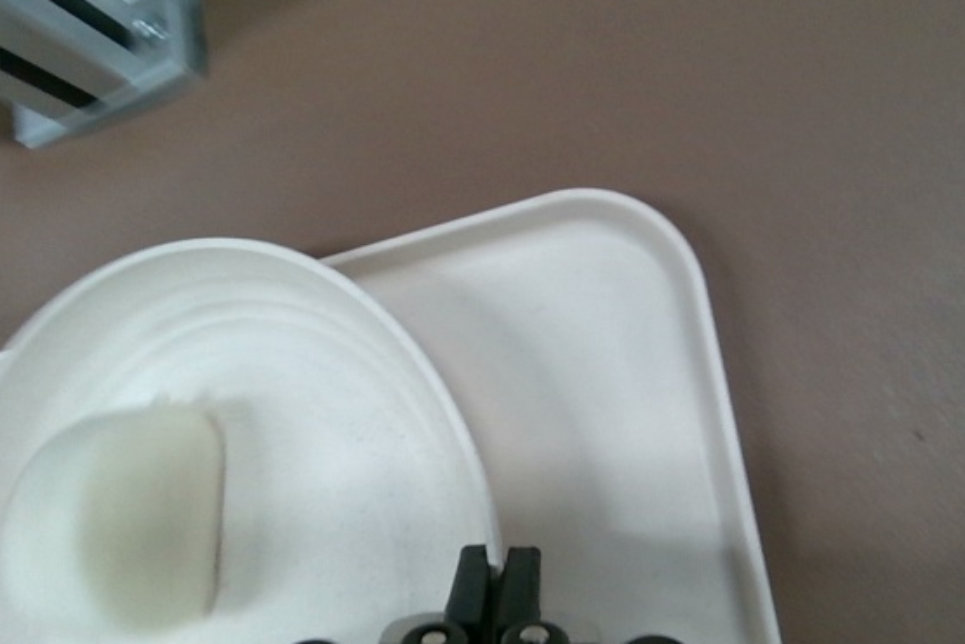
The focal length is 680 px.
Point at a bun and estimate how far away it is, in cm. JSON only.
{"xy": [115, 512], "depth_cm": 17.1}
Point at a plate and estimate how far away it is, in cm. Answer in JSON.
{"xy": [334, 423], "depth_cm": 19.1}
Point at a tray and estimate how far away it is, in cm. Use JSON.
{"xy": [628, 371], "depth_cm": 17.1}
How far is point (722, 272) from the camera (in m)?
0.17
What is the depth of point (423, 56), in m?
0.22
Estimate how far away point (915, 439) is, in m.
0.15
